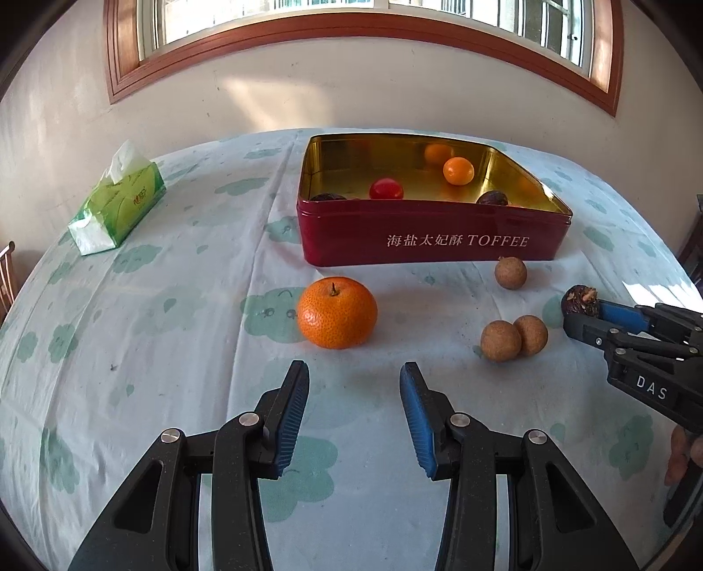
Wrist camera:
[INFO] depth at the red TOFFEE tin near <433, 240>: 0.181 m
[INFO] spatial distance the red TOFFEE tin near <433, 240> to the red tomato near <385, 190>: 0.078 m
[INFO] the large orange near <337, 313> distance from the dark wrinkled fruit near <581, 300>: 0.175 m
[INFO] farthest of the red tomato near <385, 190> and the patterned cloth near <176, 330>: The red tomato
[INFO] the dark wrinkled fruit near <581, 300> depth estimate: 0.145 m
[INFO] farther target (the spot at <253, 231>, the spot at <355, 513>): The spot at <253, 231>
